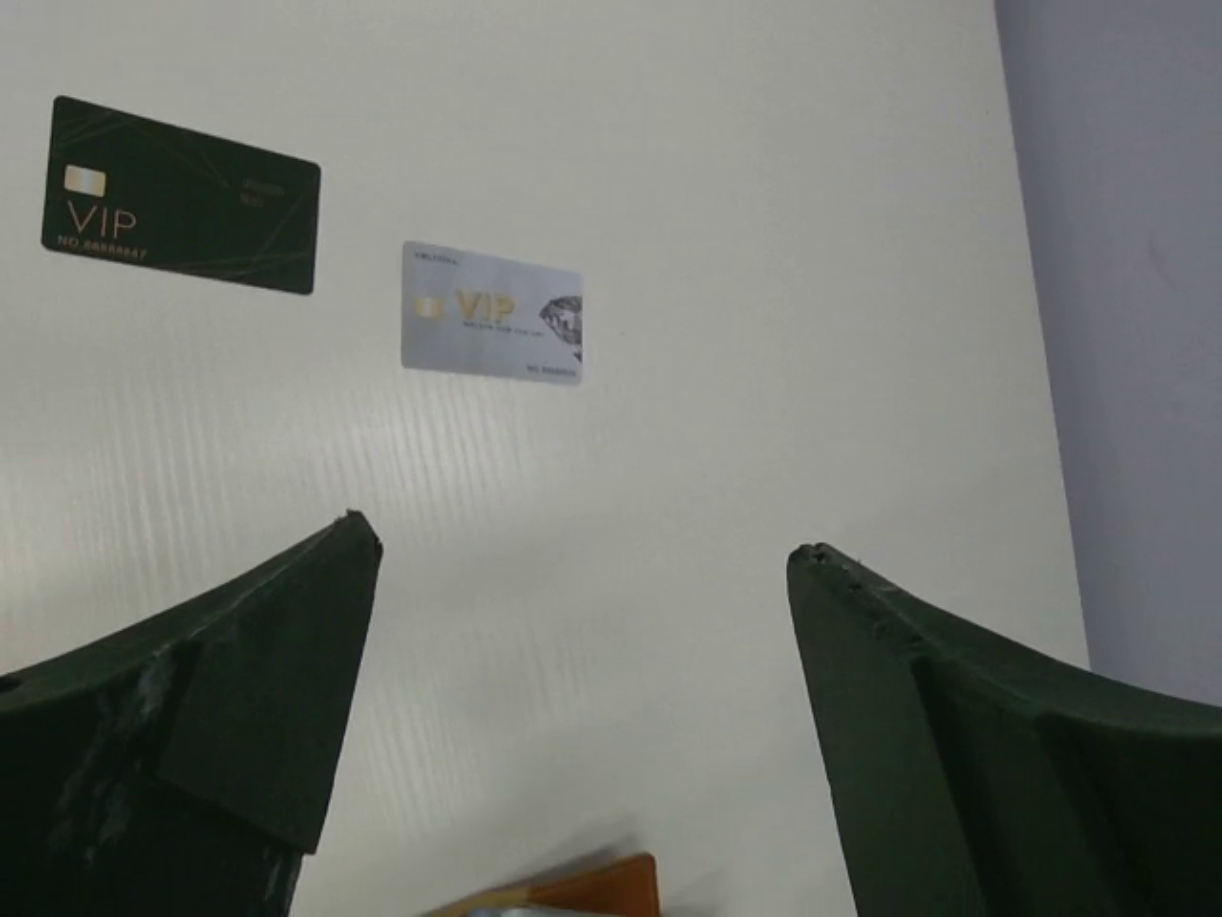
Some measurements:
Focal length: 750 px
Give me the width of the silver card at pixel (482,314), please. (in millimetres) About 54 millimetres across.
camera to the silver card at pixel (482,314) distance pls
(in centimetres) 32.5 centimetres.
